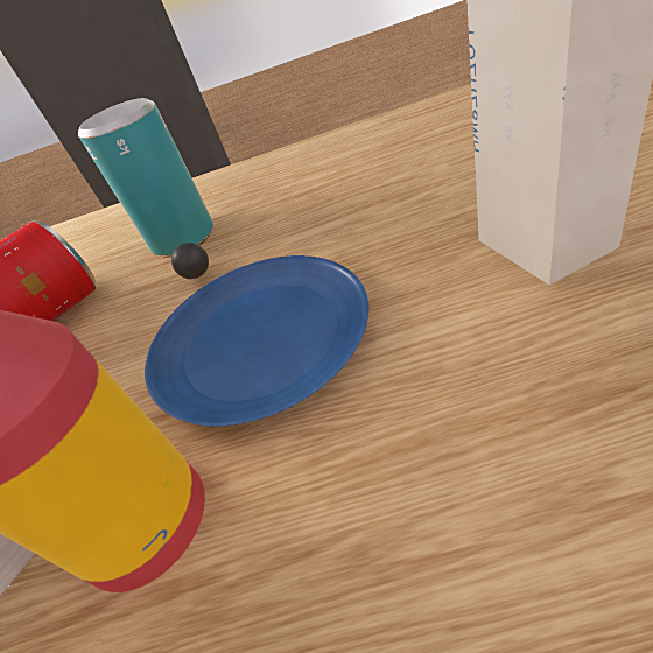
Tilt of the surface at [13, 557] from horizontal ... 90 deg
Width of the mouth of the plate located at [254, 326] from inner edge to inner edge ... 0.15 metres
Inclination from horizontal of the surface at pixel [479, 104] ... 90 deg
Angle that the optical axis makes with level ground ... 41 deg
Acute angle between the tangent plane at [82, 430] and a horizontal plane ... 90 deg
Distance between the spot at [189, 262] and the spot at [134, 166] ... 0.09 metres
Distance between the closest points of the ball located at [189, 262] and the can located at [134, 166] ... 0.03 metres
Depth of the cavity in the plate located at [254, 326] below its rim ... 0.01 metres
